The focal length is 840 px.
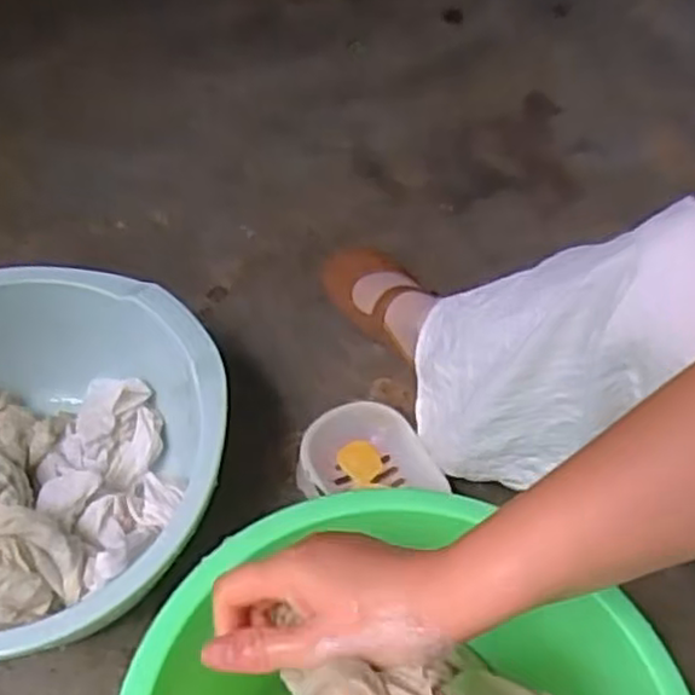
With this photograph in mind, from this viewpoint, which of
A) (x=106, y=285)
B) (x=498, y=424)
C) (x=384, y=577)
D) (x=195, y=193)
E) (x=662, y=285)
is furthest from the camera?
(x=195, y=193)

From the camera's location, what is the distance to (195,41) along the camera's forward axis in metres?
1.283

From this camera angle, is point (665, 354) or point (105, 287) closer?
point (665, 354)

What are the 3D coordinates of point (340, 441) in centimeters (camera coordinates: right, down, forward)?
(-0.8, 9.1, 80.6)

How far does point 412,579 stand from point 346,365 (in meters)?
0.532

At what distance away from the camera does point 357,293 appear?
2.914 feet

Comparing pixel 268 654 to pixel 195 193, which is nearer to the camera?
pixel 268 654

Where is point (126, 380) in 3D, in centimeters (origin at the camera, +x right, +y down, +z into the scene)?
(-21.5, 3.2, 80.6)

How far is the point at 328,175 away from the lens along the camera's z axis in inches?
41.17

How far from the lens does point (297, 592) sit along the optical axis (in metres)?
0.392

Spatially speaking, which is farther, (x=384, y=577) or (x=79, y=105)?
(x=79, y=105)

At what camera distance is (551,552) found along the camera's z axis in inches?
14.42

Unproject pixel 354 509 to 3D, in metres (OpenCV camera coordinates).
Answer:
(0.004, 0.099, 0.507)

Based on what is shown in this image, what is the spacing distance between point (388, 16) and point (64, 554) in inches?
34.95

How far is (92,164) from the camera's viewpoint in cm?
103.9

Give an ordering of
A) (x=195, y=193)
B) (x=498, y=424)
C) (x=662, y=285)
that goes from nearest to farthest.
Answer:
(x=662, y=285)
(x=498, y=424)
(x=195, y=193)

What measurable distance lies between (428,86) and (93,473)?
0.709 meters

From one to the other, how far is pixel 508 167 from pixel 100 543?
68.8cm

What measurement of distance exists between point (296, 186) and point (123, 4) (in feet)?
1.683

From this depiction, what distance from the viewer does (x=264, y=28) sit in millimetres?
1212

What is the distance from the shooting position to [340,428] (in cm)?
80.7

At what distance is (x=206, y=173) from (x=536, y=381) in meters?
0.590

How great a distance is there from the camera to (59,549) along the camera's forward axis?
0.686 metres
